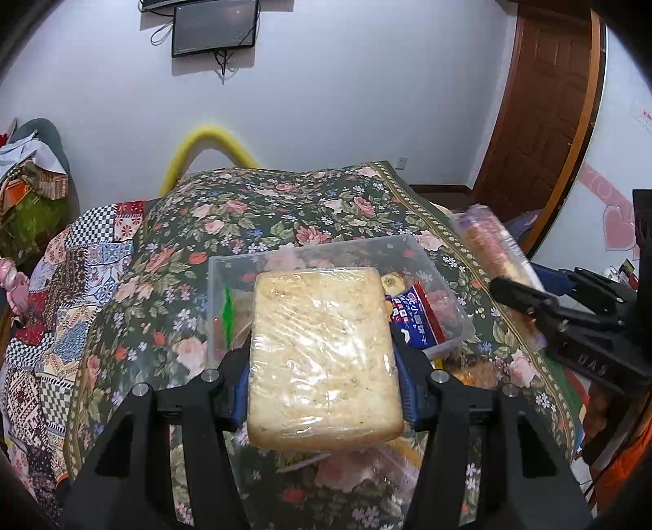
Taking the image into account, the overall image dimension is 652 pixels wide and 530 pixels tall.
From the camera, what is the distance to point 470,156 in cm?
179.9

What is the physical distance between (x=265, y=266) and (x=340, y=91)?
129.5 cm

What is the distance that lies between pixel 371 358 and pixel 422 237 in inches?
15.35

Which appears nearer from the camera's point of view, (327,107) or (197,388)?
(197,388)

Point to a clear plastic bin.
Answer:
(310,255)

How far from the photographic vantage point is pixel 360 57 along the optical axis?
101.7 cm

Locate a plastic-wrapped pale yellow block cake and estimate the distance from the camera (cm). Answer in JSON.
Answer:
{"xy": [322, 351], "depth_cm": 8.6}

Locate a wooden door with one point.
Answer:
(538, 114)

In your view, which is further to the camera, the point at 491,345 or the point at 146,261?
the point at 146,261

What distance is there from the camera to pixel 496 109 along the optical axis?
140.6cm

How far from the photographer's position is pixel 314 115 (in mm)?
1207

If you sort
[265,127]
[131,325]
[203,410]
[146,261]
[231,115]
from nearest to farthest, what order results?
[203,410] < [131,325] < [146,261] < [231,115] < [265,127]

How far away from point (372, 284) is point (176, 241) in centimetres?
37.2

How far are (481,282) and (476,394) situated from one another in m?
0.356

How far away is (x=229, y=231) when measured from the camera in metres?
0.372

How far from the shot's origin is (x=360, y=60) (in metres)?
1.035

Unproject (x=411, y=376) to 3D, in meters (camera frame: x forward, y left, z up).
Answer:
(0.075, -0.028, -0.038)

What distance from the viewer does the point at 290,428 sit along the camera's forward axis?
68mm

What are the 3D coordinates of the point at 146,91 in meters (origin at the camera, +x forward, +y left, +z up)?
(0.751, 0.872, 0.831)

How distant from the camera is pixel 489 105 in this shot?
1445 mm

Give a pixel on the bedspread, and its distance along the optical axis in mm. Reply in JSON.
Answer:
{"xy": [261, 204], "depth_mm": 472}
